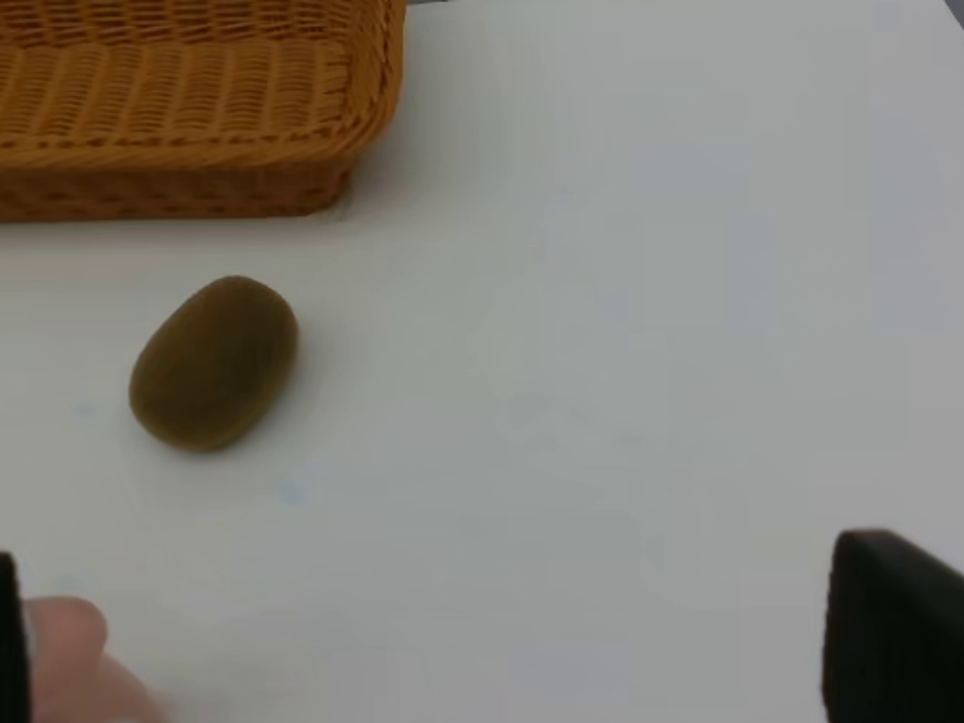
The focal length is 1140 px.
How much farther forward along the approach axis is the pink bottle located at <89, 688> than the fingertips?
Looking down the gripper's axis, the fingertips are behind the pink bottle located at <89, 688> by 7.1 in.

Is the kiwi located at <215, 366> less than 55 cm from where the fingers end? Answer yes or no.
yes

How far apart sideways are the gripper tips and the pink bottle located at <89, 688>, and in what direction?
The side offset from the fingertips to the pink bottle located at <89, 688> works out to 3.5 in to the left.

